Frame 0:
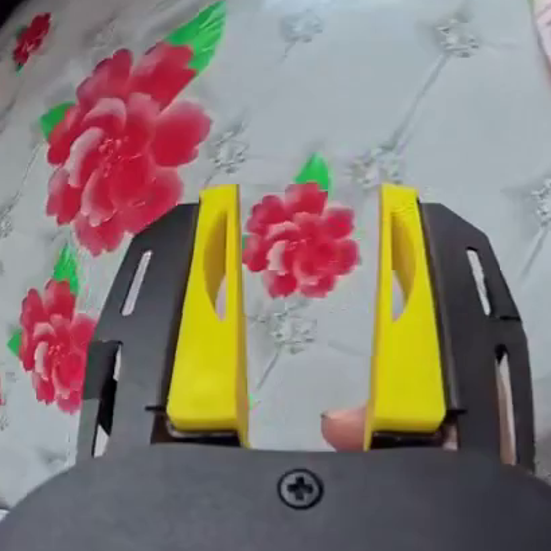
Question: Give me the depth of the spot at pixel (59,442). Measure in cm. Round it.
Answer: About 38 cm.

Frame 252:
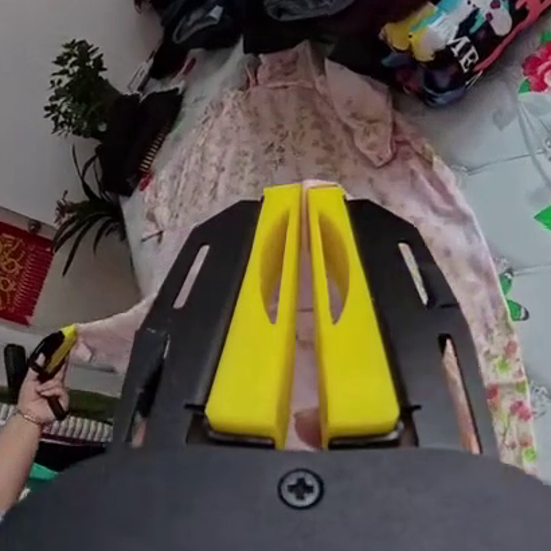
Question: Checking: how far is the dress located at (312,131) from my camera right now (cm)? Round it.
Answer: Estimated at 70 cm.

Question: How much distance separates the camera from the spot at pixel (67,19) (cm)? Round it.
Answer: I'd say 154 cm.

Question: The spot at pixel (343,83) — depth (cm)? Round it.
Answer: Depth: 65 cm.

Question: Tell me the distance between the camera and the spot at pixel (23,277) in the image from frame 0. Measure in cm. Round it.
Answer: Around 40 cm.

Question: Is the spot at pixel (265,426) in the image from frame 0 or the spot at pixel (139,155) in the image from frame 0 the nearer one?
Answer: The spot at pixel (265,426) in the image from frame 0 is closer.

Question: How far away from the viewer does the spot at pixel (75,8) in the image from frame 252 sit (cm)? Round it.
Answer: About 153 cm.

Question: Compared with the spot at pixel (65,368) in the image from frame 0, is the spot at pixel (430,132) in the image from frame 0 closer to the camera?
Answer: Yes

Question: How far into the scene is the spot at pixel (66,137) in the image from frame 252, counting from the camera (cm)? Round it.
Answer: Depth: 193 cm.

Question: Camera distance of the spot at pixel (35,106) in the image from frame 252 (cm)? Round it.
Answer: That's 176 cm.

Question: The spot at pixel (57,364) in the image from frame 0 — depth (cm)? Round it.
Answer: 38 cm or so.

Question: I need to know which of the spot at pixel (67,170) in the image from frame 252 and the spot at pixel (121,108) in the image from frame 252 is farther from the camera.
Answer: The spot at pixel (67,170) in the image from frame 252 is the more distant one.

